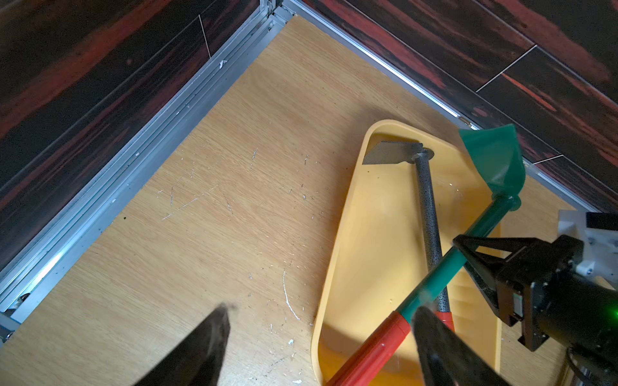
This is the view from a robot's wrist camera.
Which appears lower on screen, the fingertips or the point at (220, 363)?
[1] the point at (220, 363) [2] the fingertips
[1] the point at (220, 363)
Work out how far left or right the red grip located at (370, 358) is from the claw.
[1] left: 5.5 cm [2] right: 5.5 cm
[2] right: 5.5 cm
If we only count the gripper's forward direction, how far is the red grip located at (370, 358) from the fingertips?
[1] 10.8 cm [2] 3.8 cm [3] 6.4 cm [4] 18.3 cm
[3] 6.4 cm
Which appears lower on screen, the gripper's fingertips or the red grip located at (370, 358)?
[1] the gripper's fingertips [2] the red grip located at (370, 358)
[2] the red grip located at (370, 358)
